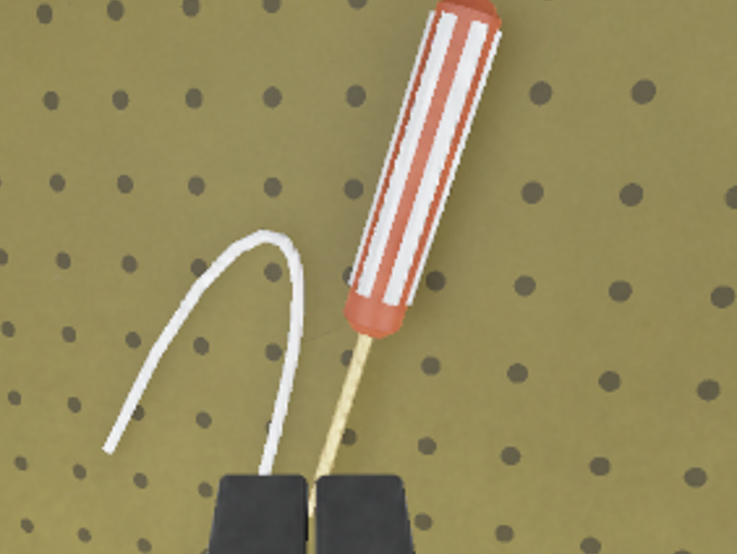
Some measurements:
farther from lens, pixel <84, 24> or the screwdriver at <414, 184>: pixel <84, 24>
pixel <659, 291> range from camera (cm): 20
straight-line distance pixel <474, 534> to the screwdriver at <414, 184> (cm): 9
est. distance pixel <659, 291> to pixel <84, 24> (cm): 16
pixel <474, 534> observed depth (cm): 21
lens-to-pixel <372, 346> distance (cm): 22
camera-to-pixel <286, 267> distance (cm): 22
